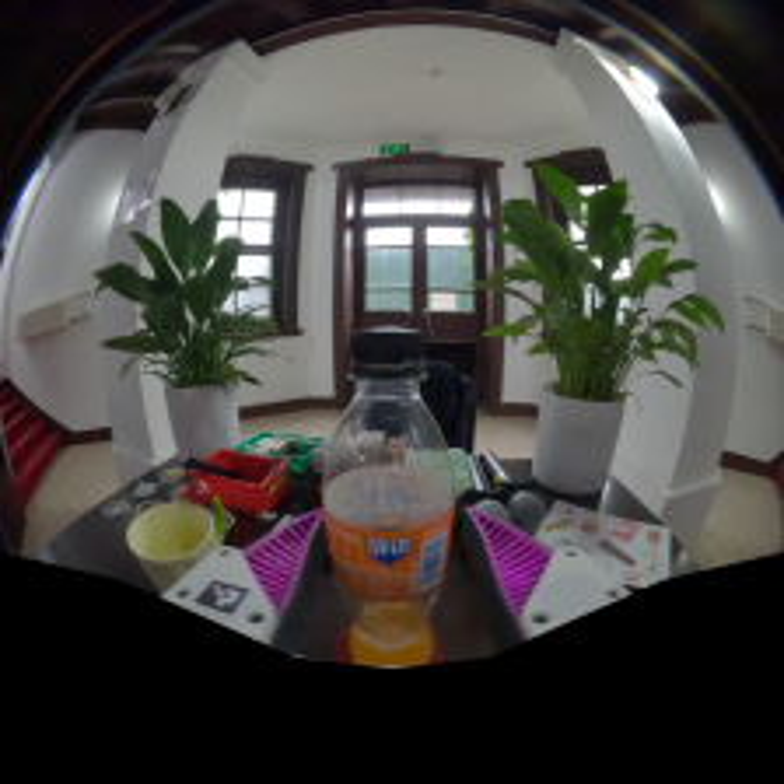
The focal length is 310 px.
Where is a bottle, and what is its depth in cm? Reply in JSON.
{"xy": [386, 495], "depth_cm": 11.0}
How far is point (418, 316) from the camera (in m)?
3.52
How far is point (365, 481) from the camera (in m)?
0.11
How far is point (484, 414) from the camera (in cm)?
331.8
